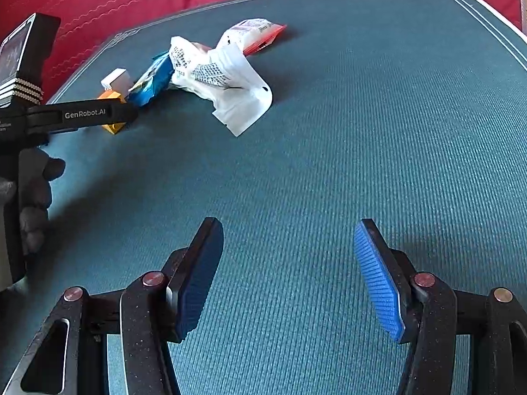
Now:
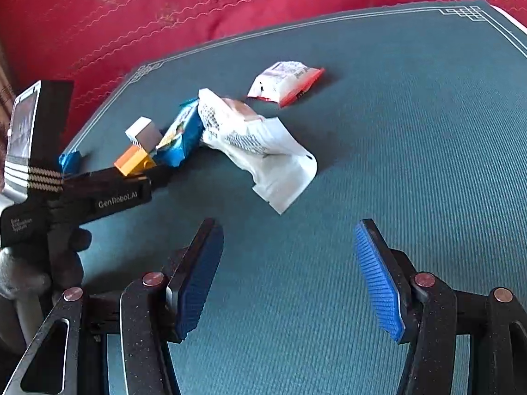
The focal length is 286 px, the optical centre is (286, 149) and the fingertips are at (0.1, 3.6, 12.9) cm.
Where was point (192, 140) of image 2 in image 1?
[162, 83]
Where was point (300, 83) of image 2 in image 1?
[264, 36]
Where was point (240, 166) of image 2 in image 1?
[203, 96]
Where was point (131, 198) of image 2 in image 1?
[99, 114]
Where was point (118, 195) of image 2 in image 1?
[86, 110]
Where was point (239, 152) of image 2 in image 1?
[203, 85]
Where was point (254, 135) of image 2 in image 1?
[215, 63]
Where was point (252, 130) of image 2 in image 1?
[214, 58]
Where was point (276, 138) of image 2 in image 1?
[235, 65]
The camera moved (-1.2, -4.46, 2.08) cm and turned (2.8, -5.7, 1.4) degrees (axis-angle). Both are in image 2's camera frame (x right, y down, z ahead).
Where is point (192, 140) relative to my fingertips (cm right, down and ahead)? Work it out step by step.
Same point in image 1: (162, 83)
Lens distortion: too large to triangulate
Estimated depth ≈ 26.9 cm
Right of the camera ≈ -9.2 cm
Down from the camera ≈ -0.9 cm
Offset = (right, down, depth) - fingertips = (-9.2, -0.9, 26.9) - (0.1, 3.6, 12.9) = (-9.3, -4.5, 14.0) cm
Between the fingers? no
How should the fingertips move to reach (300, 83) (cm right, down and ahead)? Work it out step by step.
Same point in image 1: (264, 36)
Lens distortion: too large to triangulate
Estimated depth ≈ 29.7 cm
Right of the camera ≈ 1.5 cm
Down from the camera ≈ -7.0 cm
Offset = (right, down, depth) - fingertips = (1.5, -7.0, 29.7) - (0.1, 3.6, 12.9) = (1.4, -10.6, 16.8) cm
Between the fingers? no
